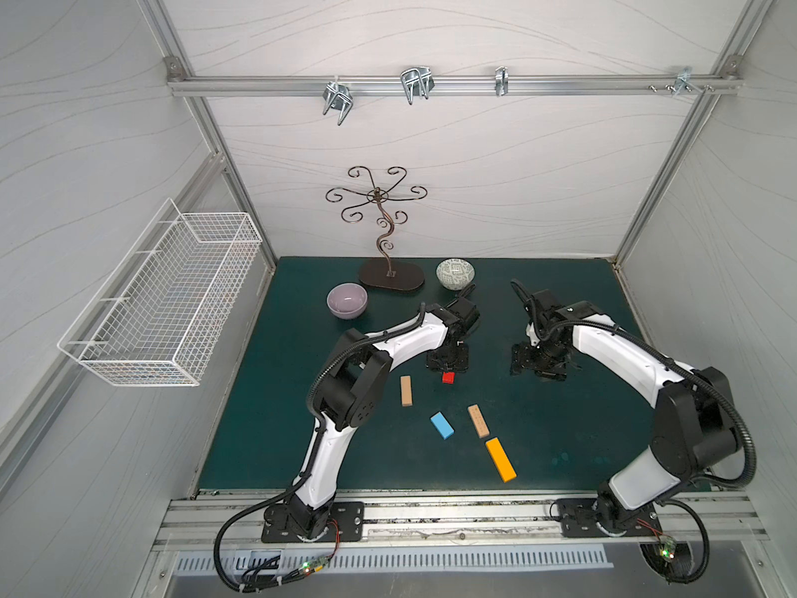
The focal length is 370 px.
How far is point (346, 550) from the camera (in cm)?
72.4
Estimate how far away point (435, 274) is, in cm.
113.1
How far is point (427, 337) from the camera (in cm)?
65.7
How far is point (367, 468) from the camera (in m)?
0.829
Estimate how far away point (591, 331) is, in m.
0.605
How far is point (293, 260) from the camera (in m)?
1.252
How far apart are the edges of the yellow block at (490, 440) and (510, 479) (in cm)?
9.0
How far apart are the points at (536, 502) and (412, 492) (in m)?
0.269
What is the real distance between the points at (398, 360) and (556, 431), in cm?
51.3
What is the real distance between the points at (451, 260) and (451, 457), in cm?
58.8
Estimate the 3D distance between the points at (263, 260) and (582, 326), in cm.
104.2
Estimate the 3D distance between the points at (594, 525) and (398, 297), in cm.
76.1
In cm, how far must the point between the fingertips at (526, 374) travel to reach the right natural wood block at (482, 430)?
16.9
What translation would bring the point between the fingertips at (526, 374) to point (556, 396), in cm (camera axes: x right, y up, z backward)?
8.4, -6.3, -3.4
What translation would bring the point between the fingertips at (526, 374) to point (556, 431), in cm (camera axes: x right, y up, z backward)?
7.3, -13.8, -0.3
